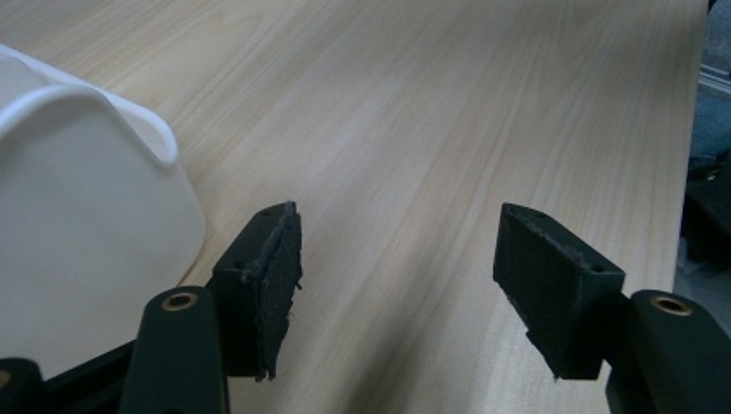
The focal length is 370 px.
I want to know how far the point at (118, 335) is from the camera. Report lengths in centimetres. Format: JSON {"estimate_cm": 10.8}
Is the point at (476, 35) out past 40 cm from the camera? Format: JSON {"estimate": false}
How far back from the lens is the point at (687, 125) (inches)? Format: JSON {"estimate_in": 7.5}
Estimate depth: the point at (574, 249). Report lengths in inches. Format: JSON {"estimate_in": 2.9}
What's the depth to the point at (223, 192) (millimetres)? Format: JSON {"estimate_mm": 161}
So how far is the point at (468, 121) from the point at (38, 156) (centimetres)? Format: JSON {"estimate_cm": 16.6}
